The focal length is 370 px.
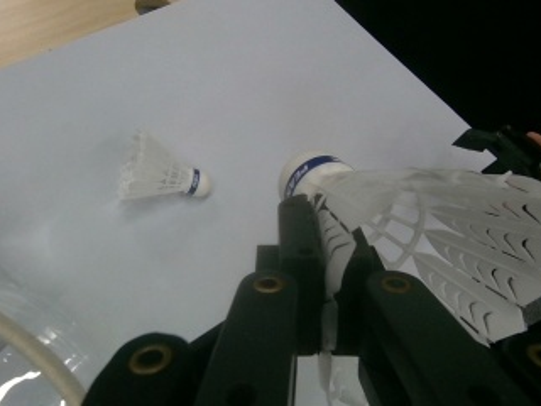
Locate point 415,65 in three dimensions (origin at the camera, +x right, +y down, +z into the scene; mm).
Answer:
(262, -250, 658)

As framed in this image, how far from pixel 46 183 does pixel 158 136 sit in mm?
109

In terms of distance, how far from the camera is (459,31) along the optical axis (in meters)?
0.625

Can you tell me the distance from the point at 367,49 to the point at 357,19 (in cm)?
10.3

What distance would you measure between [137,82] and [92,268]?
0.657ft

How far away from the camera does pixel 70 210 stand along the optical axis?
1.030ft

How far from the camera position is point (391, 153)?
477 mm

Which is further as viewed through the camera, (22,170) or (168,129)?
(168,129)

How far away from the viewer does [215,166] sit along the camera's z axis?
1.246 feet

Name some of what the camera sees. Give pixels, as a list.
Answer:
- white shuttlecock [433,229]

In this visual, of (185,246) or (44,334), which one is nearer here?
(44,334)

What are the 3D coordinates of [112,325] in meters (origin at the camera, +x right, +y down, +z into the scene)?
(-0.125, 0.097, 0.290)

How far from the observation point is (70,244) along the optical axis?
0.995ft

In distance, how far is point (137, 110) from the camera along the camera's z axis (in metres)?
0.374

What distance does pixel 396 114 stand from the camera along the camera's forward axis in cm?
51.0

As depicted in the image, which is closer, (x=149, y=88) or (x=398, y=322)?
(x=398, y=322)

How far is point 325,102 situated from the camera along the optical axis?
1.550ft
